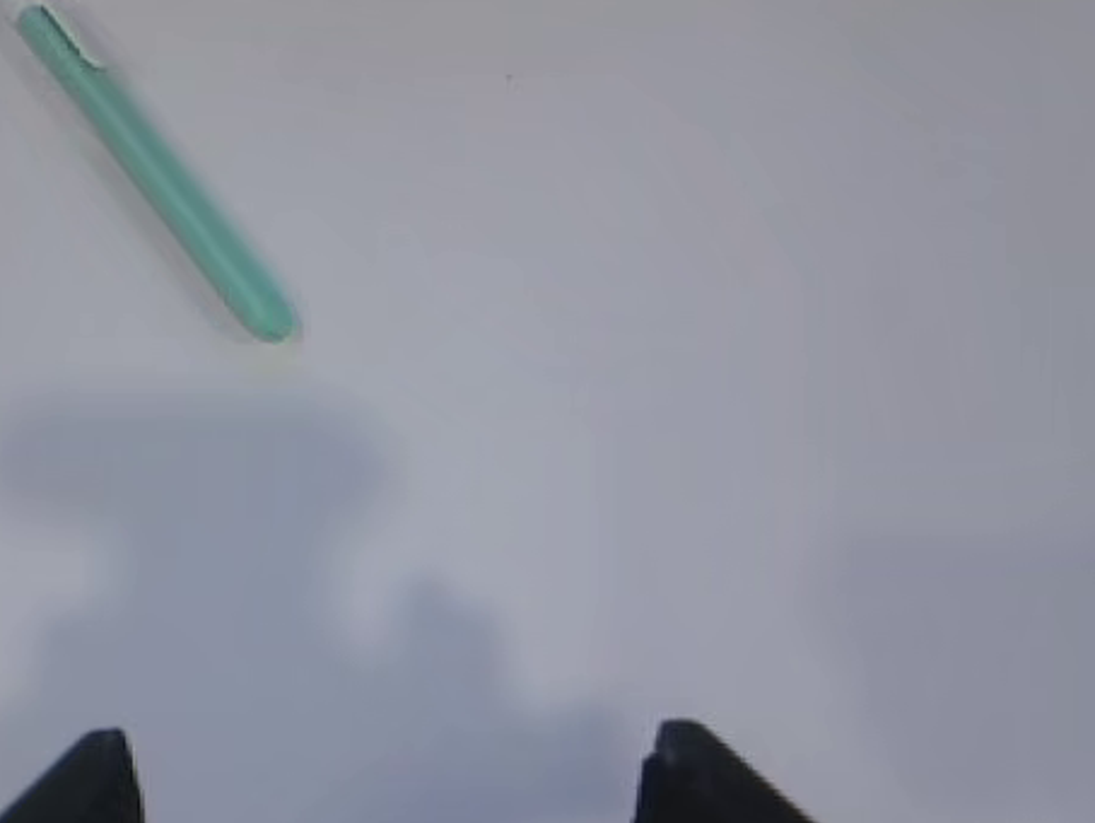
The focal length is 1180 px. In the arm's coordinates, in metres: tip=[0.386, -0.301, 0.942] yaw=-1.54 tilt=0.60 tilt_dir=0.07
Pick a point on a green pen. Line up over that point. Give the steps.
Green pen: pixel (153, 174)
Spot straight below the gripper: (388, 737)
Error right in the image ≈ -0.061 m
Error up in the image ≈ 0.144 m
Image right, in the arm's axes = (cos(yaw), sin(yaw)) = (cos(-1.54), sin(-1.54)) = (0.031, -1.000)
Image up, in the arm's axes = (-sin(yaw), cos(yaw)) = (1.000, 0.031)
Move = error right × image right + error up × image up = -0.061 × (0.031, -1.000) + 0.144 × (1.000, 0.031) = (0.142, 0.065) m
Goal = tip + move = (0.386, -0.301) + (0.142, 0.065) = (0.528, -0.236) m
Distance to move = √(0.142² + 0.065²) = 0.156 m
Lined up before moving (within 0.02 m)? 0.156 ≥ 0.02, so no
